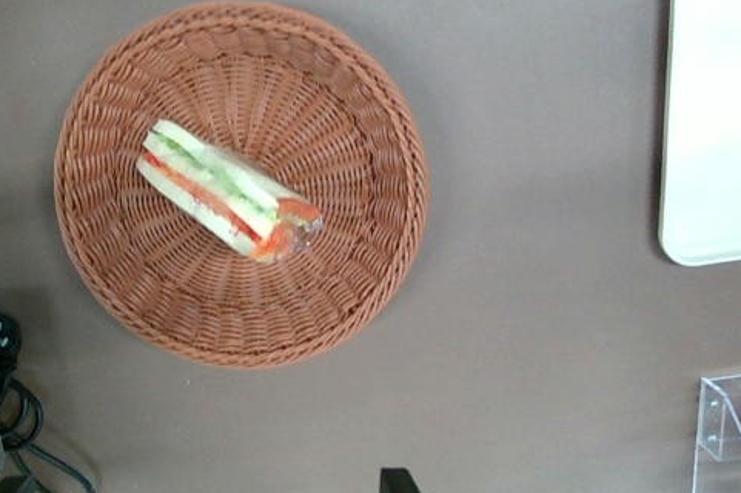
I'm about to grab the sandwich. How wide is it (centimetres)? A rough figure will do.
approximately 5cm
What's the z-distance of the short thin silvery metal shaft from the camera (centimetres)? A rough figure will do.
short thin silvery metal shaft not found
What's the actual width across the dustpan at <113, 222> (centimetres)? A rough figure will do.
dustpan not found
Find the basket and give the pixel.
<120, 244>
Locate the desk and estimate the distance from the camera (centimetres).
<535, 382>, 59cm
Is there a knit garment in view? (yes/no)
no
